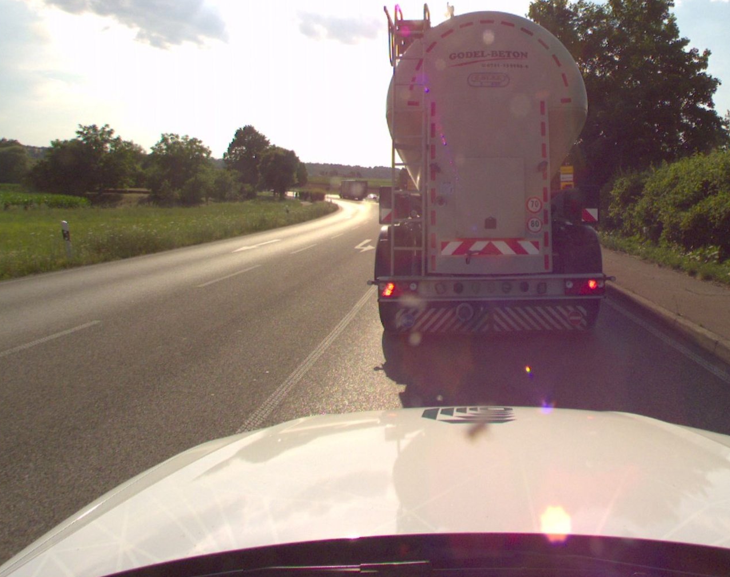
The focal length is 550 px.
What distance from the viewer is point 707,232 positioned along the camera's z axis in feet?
33.2

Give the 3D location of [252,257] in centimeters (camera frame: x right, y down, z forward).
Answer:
(-287, -90, 1553)

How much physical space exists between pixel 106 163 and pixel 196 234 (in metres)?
61.8

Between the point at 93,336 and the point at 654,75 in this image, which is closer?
the point at 93,336

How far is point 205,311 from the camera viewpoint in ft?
27.4

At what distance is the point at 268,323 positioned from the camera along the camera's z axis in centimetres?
749

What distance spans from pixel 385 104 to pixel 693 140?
71.6 ft

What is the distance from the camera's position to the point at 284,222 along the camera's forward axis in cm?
3214

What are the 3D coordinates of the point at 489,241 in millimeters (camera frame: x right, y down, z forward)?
(1345, -493, 5810)

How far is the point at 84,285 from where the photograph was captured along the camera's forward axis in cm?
1112

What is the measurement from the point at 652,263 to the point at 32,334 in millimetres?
10794

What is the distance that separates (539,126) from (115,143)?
82165mm

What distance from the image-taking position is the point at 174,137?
262 ft

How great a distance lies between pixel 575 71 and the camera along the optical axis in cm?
593

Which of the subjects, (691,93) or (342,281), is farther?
(691,93)

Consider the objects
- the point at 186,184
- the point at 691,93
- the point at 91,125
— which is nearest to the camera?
the point at 691,93

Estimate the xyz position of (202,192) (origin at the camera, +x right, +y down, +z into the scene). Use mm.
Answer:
(-18390, -11438, 67954)

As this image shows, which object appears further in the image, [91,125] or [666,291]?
[91,125]

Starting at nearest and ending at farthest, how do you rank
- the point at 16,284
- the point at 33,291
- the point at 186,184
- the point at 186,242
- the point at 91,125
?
1. the point at 33,291
2. the point at 16,284
3. the point at 186,242
4. the point at 186,184
5. the point at 91,125

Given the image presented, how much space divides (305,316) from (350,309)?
68 cm

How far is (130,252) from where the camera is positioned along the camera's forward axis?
54.0ft

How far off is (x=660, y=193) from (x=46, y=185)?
9151 cm

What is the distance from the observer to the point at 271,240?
21.6 meters
